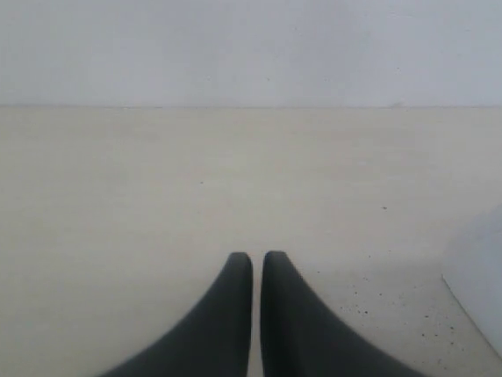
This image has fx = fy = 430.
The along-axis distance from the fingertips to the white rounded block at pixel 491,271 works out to 18.6 centimeters.
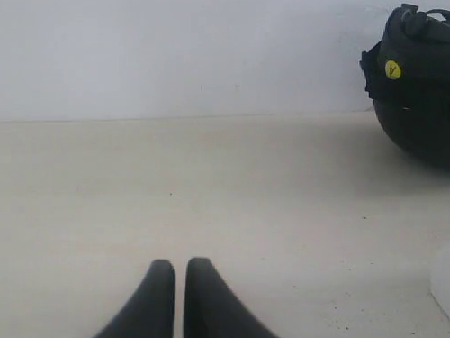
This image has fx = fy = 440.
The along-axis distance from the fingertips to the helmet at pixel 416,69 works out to 35.9 centimeters.
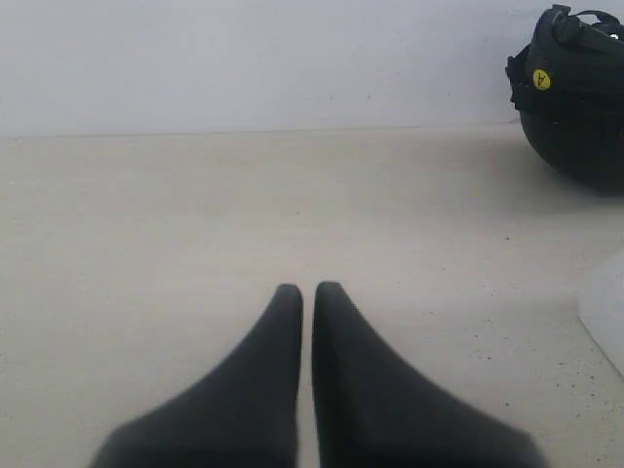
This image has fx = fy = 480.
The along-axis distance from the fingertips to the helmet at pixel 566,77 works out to 35.6 centimeters.
